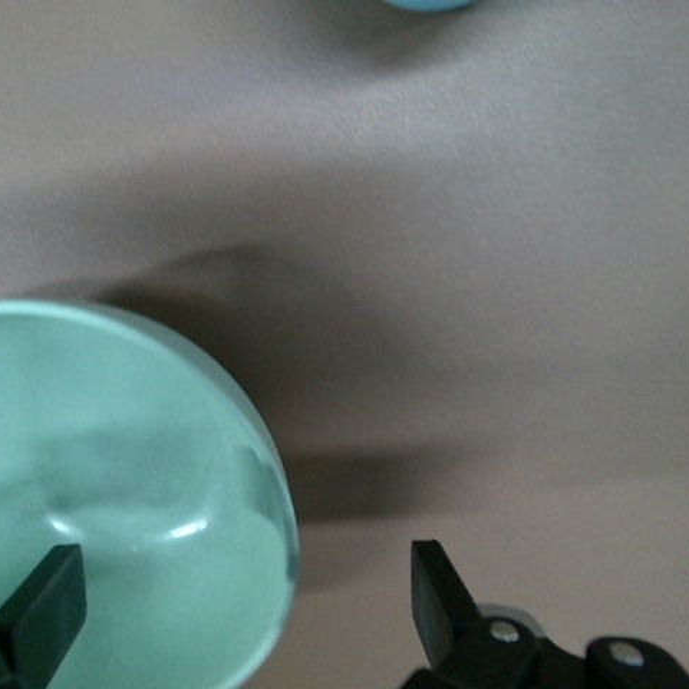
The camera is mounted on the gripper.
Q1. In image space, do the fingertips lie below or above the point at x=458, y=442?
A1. The fingertips appear below the point at x=458, y=442 in the picture.

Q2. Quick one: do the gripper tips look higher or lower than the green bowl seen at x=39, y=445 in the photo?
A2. The gripper tips are lower in the photo.

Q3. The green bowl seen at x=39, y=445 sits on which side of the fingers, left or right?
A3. Looks like left.

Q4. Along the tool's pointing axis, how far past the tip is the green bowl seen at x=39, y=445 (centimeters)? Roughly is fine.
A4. About 4 cm.

